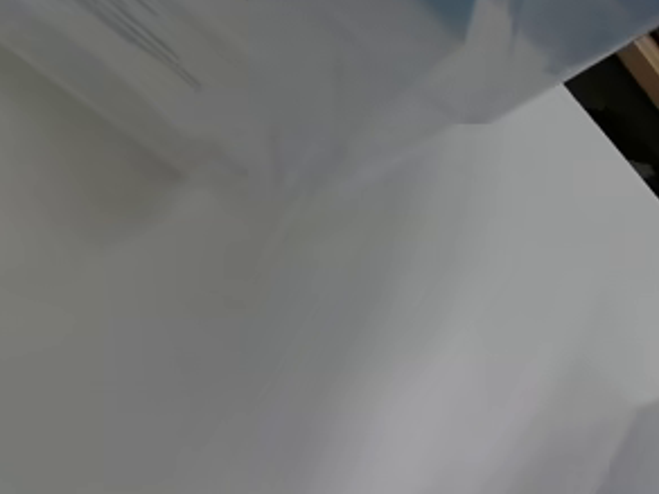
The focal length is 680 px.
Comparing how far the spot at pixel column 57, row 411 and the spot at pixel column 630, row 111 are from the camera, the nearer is the spot at pixel column 57, row 411.
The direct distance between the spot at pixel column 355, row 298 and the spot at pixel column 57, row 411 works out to 14cm.
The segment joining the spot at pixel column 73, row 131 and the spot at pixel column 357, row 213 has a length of 14cm.
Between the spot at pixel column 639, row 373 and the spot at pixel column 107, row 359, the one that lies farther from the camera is the spot at pixel column 639, row 373.
